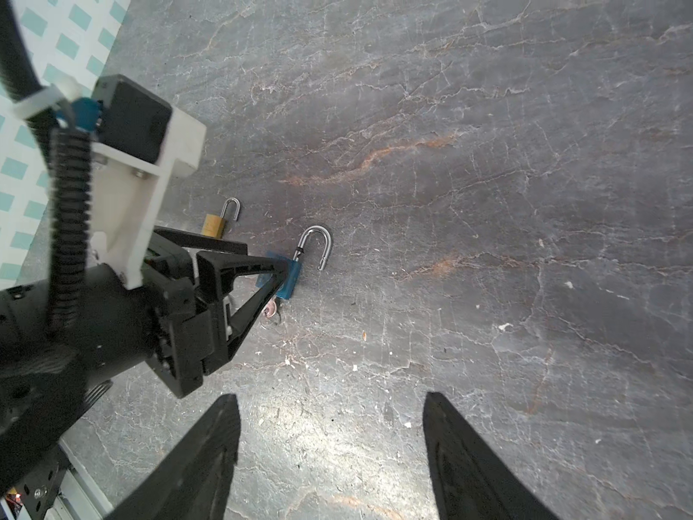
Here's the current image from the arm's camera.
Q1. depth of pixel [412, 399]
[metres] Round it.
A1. 0.22

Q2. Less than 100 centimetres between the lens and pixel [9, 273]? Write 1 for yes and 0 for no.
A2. 1

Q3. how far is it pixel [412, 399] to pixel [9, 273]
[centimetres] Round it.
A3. 78

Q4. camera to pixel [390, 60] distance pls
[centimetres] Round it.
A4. 28

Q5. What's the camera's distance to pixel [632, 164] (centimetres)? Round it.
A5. 20

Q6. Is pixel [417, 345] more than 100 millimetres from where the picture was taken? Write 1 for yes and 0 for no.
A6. 1

